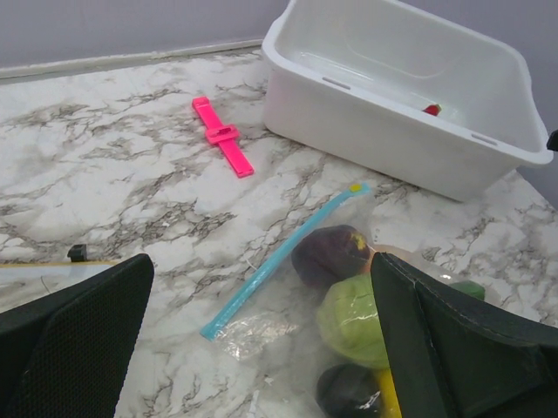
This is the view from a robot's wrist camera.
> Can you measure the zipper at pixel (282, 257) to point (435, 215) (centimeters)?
27.8 cm
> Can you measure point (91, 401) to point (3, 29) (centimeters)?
62.3 cm
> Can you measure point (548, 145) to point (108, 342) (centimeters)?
31.2 cm
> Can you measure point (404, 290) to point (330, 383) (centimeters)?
30.2 cm
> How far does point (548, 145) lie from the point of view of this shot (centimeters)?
27.6 cm, roughly.
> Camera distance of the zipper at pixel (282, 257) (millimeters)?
Maybe 473 mm.
